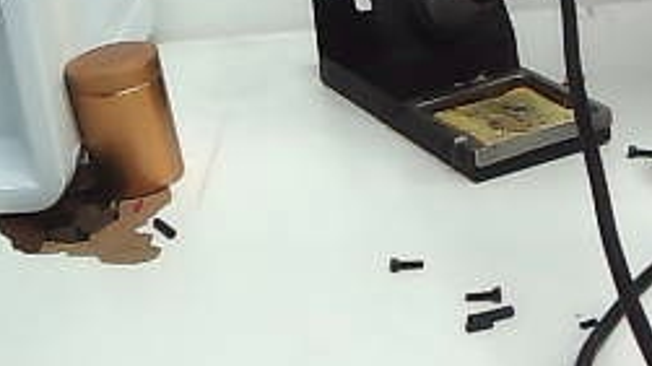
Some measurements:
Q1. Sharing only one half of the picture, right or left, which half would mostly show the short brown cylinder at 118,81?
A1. Left

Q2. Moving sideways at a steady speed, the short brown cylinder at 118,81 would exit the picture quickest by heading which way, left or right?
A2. Left

